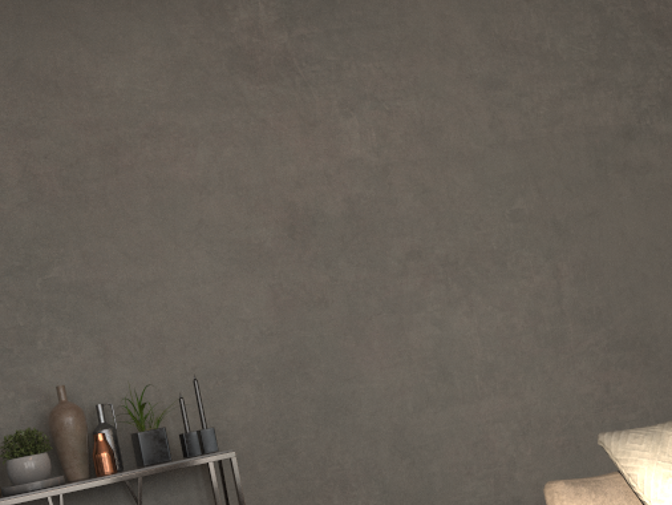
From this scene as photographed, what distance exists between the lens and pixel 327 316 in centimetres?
492

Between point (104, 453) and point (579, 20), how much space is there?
310 centimetres

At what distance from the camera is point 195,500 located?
14.9ft

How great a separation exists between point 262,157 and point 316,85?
42 cm

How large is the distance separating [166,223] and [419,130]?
1250 mm

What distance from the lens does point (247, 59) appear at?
4993 mm

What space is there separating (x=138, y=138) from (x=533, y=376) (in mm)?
2024

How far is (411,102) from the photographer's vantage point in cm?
528

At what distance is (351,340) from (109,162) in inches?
48.7

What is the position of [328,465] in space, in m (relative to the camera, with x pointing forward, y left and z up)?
(4.79, 0.03, -0.88)

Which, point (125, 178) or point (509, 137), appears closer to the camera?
point (125, 178)

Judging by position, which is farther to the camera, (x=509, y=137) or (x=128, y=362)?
(x=509, y=137)

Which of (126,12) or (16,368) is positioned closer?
(16,368)

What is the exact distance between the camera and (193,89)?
192 inches

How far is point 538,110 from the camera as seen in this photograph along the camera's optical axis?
5.55 metres

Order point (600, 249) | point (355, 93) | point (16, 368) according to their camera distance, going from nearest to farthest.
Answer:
point (16, 368), point (355, 93), point (600, 249)

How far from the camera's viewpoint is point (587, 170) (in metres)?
5.60

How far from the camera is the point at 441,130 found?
17.4ft

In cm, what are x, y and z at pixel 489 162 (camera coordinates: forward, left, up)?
(539, -68, 39)

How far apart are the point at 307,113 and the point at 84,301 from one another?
1.27 metres

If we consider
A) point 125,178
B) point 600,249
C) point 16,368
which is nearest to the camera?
point 16,368

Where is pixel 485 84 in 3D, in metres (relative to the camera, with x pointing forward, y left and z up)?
(5.46, -0.66, 0.74)

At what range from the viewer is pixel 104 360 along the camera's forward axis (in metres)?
4.49
